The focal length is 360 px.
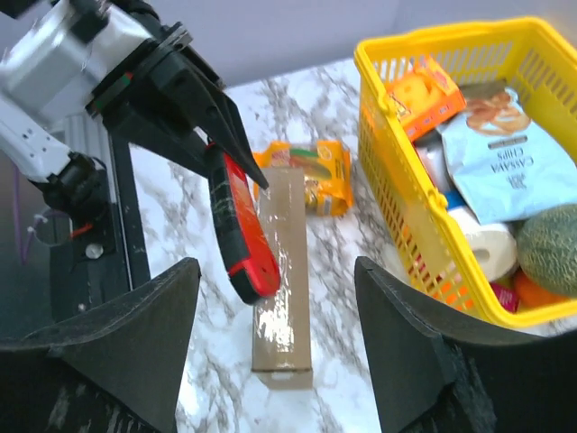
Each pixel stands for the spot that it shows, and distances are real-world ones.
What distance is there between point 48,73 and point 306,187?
472mm

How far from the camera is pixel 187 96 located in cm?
22.3

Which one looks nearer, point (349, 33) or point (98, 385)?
point (98, 385)

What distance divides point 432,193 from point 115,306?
36.8cm

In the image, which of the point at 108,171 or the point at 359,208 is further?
the point at 108,171

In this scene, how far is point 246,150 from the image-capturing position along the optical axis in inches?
11.12

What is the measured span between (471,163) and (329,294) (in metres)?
0.30

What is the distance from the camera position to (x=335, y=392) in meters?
0.51

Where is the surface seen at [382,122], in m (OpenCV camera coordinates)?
(0.135, -0.142, 0.521)

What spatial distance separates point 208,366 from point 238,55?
67.3 centimetres

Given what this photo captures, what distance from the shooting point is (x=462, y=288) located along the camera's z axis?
0.40 meters

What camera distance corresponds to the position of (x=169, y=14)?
0.70 meters

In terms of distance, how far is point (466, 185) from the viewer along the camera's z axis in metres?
0.52

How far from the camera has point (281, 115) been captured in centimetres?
80.1

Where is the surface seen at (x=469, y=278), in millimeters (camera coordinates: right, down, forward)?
(177, 60, 350)

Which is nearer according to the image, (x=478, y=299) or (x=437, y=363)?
(x=437, y=363)

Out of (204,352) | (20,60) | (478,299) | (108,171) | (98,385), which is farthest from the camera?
(108,171)

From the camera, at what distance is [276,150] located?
660 millimetres

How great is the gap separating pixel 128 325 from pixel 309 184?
54.8 cm

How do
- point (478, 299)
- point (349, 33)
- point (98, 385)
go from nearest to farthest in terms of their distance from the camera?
1. point (98, 385)
2. point (478, 299)
3. point (349, 33)

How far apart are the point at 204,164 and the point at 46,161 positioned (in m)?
0.39

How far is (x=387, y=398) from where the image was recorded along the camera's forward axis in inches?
4.39

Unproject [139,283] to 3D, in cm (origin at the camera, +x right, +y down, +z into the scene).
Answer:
(-25.8, 11.1, 60.1)
